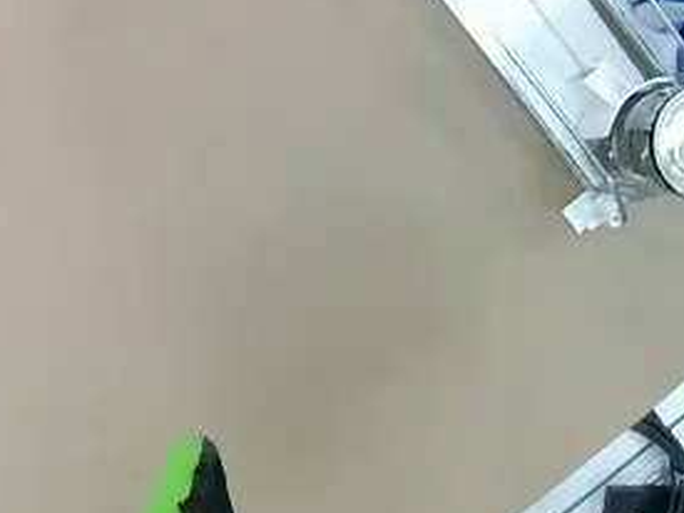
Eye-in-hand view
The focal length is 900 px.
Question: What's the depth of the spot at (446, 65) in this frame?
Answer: 487 millimetres

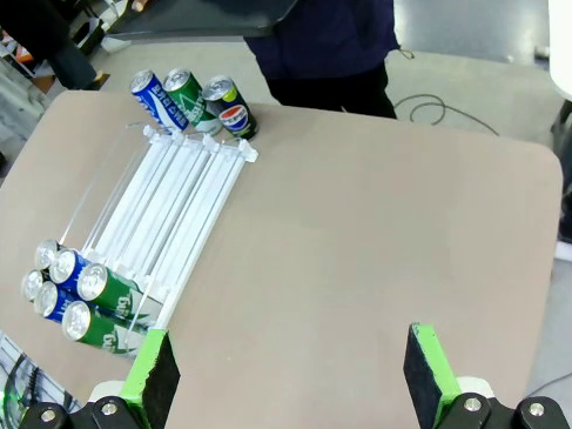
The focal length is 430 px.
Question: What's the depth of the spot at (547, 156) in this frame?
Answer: 526 millimetres

